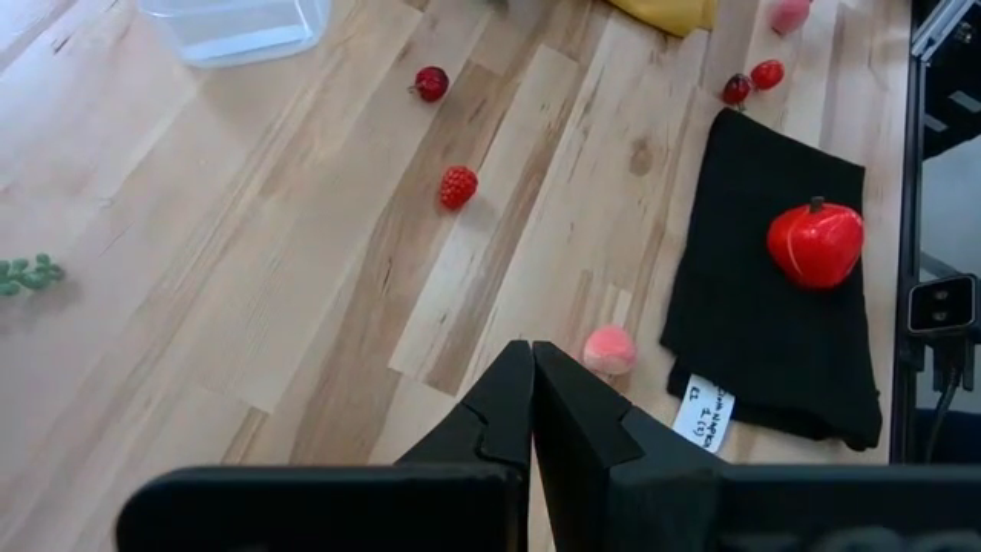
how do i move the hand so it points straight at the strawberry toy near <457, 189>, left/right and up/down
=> Left by 0.034 metres; up by 0.002 metres
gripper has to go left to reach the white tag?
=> No
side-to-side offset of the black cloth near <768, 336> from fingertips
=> Right by 0.186 metres
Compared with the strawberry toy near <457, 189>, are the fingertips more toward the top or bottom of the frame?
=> Bottom
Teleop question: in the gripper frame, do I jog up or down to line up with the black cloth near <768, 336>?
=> Down
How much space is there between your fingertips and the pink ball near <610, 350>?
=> 0.204 metres
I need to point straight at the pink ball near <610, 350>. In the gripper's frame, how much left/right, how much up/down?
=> Right by 0.061 metres; down by 0.088 metres
